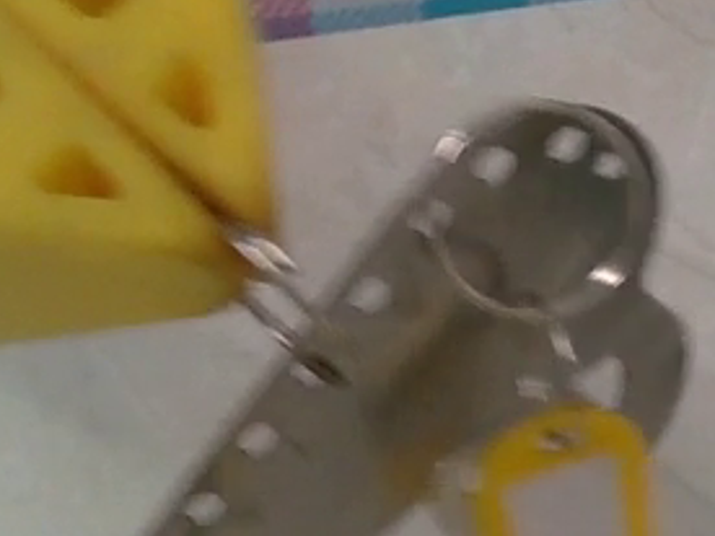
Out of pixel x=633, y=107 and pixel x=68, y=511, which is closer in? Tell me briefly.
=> Pixel x=68, y=511 is nearer.
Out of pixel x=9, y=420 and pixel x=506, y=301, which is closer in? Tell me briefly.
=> Pixel x=506, y=301 is nearer.
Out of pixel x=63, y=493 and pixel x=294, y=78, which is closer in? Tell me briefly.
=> Pixel x=63, y=493 is nearer.
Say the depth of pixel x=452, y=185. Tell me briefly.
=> It's 107 mm away.
